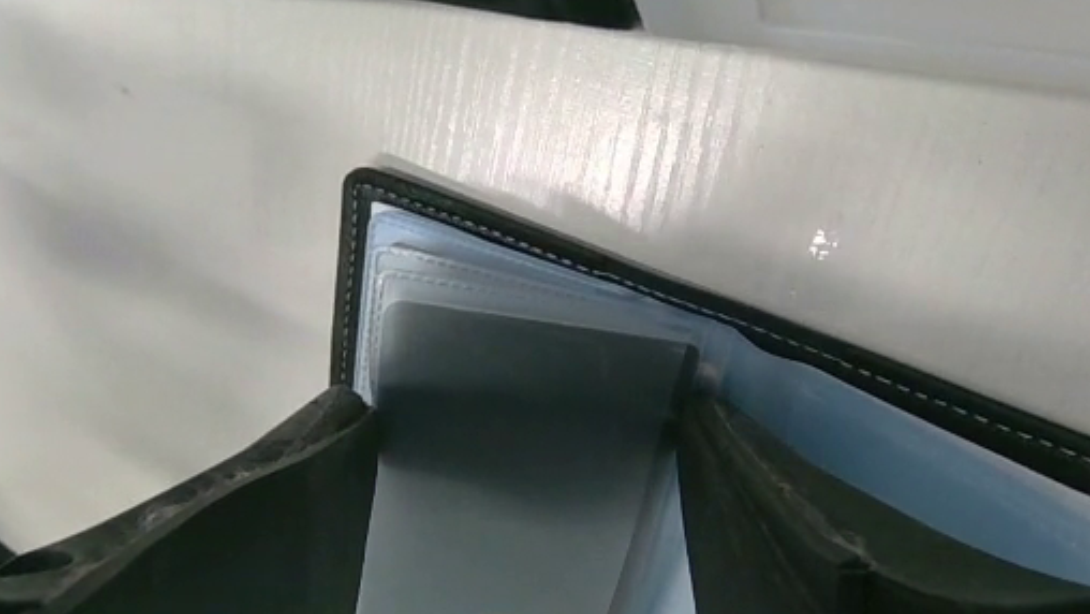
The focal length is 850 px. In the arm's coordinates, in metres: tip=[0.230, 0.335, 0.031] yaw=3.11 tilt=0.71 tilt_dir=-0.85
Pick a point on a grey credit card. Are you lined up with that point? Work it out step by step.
Grey credit card: at (522, 428)
Going straight down, the gripper lands at: (529, 410)
Offset right in the image ≈ 0.000 m
Offset up in the image ≈ -0.003 m
Image right, in the arm's axes = (cos(yaw), sin(yaw)) = (cos(3.11), sin(3.11)) = (-1.000, 0.032)
Image up, in the arm's axes = (-sin(yaw), cos(yaw)) = (-0.032, -1.000)
Move = offset right × image right + offset up × image up = 0.000 × (-1.000, 0.032) + (-0.003) × (-0.032, -1.000) = (0.000, 0.003) m
Goal = tip + move = (0.230, 0.335) + (0.000, 0.003) = (0.230, 0.338) m
Distance to move = √(0.000² + 0.003²) = 0.003 m
Lined up (within 0.02 m)? 0.003 < 0.02, so yes
